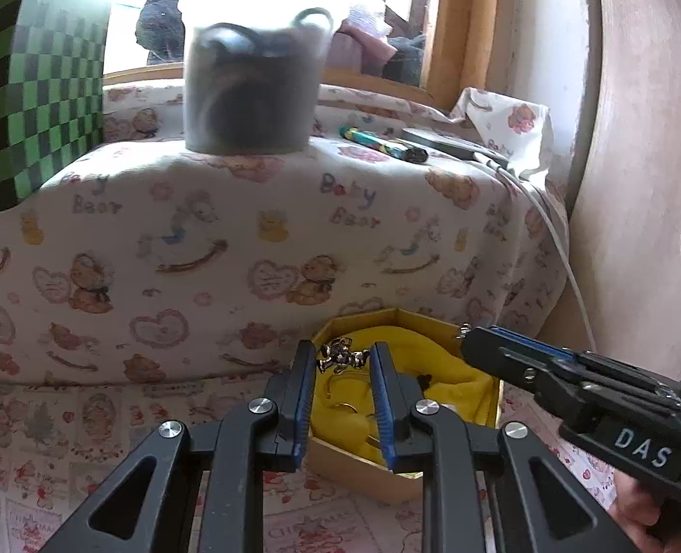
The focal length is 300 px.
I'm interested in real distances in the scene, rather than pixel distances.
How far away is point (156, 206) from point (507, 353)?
0.541 ft

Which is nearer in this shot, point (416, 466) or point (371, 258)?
point (416, 466)

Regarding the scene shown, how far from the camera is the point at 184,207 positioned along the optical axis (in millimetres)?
119

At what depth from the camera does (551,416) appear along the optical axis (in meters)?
0.19

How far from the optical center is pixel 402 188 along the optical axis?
0.15 metres

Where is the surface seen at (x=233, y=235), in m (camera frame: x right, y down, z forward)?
(-0.052, -0.020, 0.137)

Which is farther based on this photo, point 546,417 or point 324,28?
point 546,417

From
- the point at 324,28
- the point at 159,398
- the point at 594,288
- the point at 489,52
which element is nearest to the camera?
the point at 324,28

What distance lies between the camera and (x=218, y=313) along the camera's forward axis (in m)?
0.16

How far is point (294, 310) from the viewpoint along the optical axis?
0.583 feet

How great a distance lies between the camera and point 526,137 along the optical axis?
0.746 ft

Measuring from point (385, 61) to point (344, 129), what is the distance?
0.20 m

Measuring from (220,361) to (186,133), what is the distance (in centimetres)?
14.0

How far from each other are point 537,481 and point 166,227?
0.17 meters

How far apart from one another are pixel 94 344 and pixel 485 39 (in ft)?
1.50

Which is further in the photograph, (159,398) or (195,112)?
(159,398)

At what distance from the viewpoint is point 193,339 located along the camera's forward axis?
0.16 metres

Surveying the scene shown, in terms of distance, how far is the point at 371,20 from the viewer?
24.9 cm

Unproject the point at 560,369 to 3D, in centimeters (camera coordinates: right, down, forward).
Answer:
(7.9, 3.4, 8.2)

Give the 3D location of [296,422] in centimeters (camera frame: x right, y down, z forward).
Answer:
(-1.2, 4.0, 7.4)

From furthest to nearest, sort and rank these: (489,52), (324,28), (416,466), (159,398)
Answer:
1. (489,52)
2. (159,398)
3. (324,28)
4. (416,466)

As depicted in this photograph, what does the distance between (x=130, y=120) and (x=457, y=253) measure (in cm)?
26.2

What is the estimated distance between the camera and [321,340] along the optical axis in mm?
183
